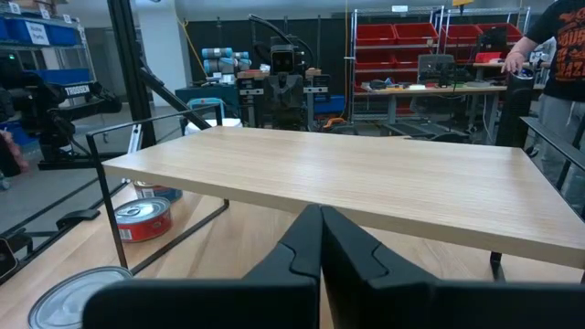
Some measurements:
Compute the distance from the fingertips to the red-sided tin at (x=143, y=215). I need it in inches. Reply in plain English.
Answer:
The separation between the fingertips and the red-sided tin at (x=143, y=215) measures 15.7 inches.
